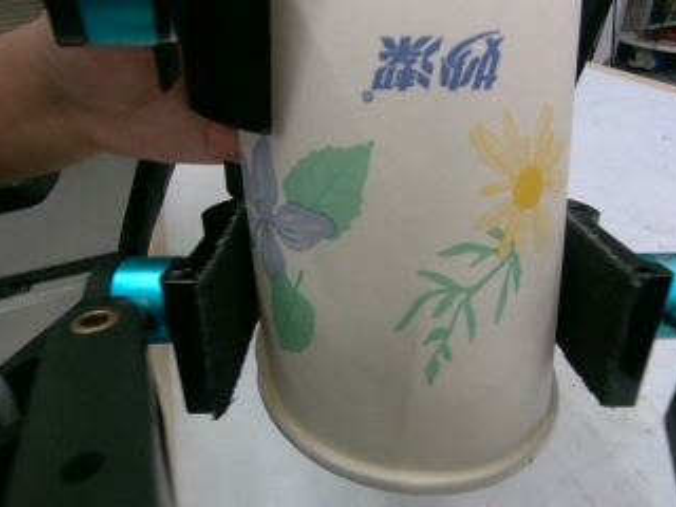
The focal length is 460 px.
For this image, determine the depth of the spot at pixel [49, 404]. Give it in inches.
Its depth is about 2.2 inches.
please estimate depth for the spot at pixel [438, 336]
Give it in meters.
Depth: 0.076 meters.
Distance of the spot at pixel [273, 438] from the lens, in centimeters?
Roughly 19.8 centimeters.
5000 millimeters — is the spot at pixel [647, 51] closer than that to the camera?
yes
